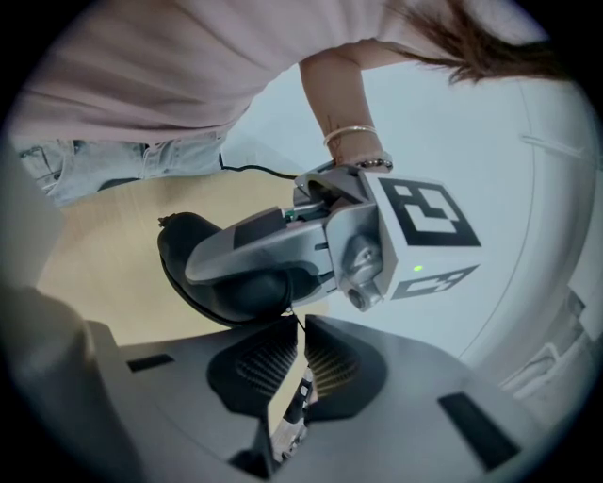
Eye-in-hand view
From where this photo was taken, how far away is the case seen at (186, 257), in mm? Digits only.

92

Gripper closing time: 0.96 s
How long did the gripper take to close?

The gripper took 0.96 s to close.

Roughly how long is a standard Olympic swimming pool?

A standard Olympic swimming pool is 50 metres long.

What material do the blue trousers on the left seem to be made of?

They seem to be made of denim.

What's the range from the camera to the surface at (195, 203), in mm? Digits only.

260

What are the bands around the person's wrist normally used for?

Wearing as jewelry

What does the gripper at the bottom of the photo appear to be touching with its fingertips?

It appears to be touching the edge of a rounded black object that looks like a case.

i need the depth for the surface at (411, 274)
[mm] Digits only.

60

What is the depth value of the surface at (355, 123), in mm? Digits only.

122

